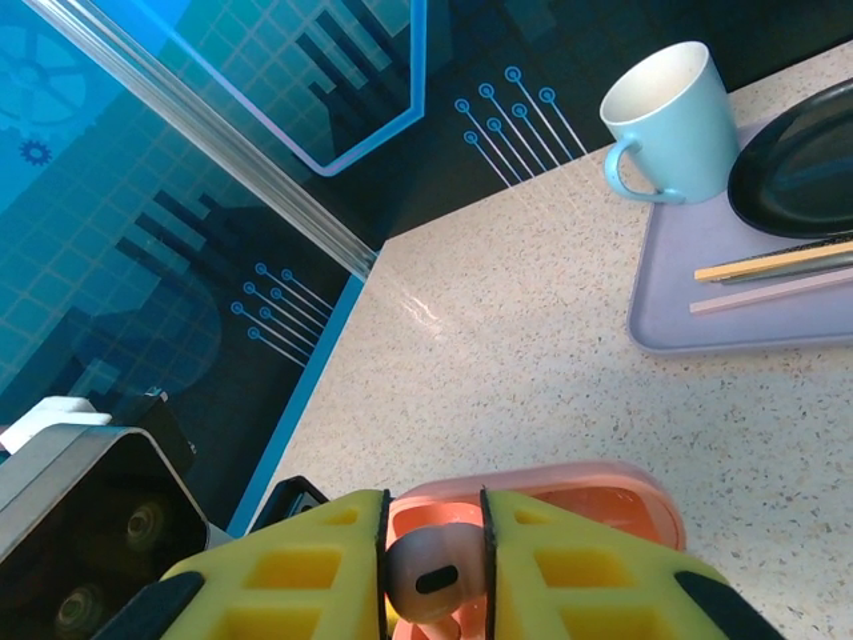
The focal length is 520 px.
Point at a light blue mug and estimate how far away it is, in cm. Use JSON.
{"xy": [668, 114], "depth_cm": 36.7}
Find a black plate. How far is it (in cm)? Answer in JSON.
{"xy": [792, 174], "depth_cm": 36.8}
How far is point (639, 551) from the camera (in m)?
0.07
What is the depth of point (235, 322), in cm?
74.8
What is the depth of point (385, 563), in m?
0.08
